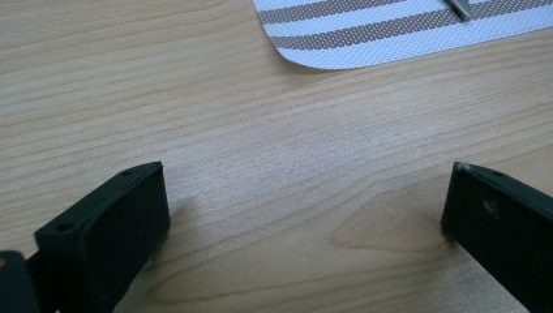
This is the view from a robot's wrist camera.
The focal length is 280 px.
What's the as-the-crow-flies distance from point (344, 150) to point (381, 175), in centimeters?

Just about 1.6 cm.

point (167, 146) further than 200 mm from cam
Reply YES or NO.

NO

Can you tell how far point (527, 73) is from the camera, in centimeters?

I'd say 12.7 cm.

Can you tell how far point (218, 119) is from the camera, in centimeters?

Close to 11.6 cm.

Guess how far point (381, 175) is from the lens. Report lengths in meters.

Close to 0.105 m.

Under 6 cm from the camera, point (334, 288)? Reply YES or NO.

NO

